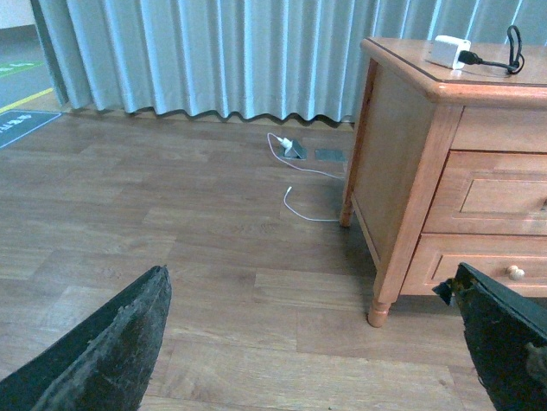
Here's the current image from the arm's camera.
- depth to the charger near (x=448, y=50): 49.0 centimeters
- the spot at (x=190, y=84) range from camera: 162.3 centimeters
- lens-to-spot at (x=524, y=273) distance: 59.9 centimeters
